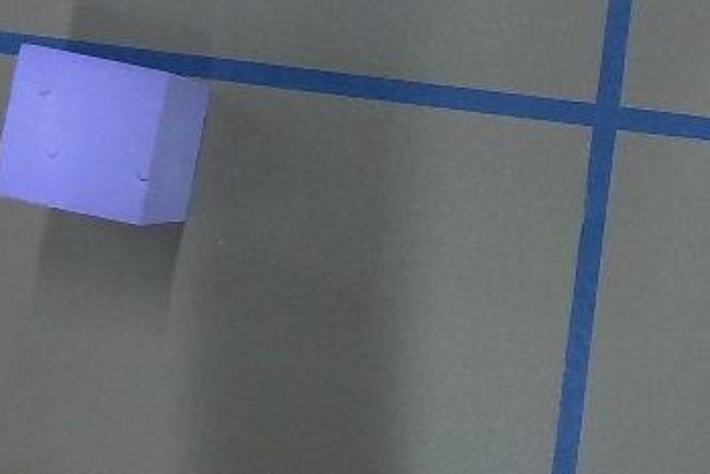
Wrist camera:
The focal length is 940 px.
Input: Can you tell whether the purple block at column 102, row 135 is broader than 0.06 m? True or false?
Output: true
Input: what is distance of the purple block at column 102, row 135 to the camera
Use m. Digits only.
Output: 0.363
